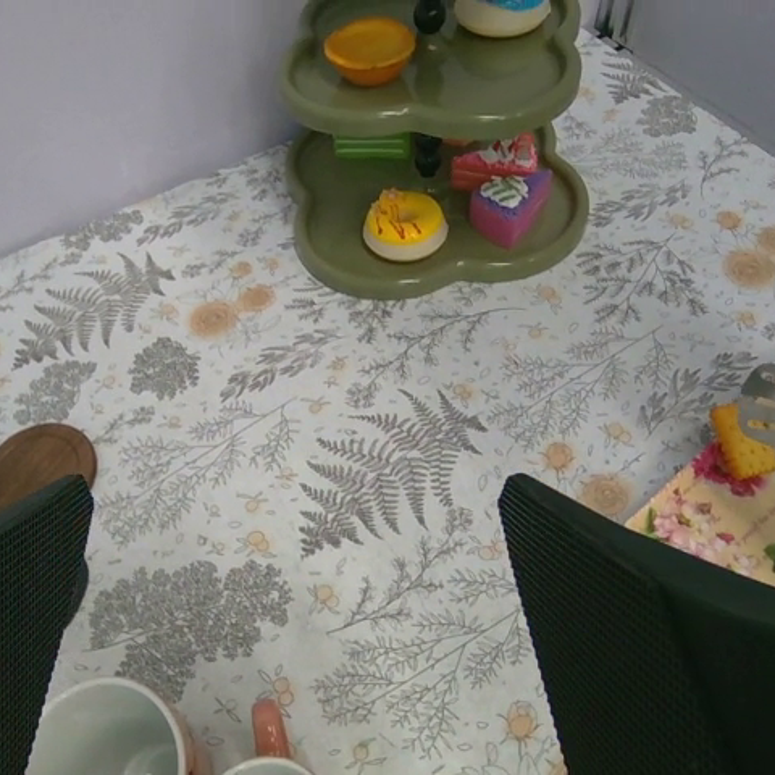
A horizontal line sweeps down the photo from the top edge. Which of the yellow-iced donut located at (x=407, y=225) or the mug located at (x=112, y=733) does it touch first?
the yellow-iced donut
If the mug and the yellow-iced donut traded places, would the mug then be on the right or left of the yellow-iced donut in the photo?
right
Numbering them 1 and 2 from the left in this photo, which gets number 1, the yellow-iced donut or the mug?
the mug
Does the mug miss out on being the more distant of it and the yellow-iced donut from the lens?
yes
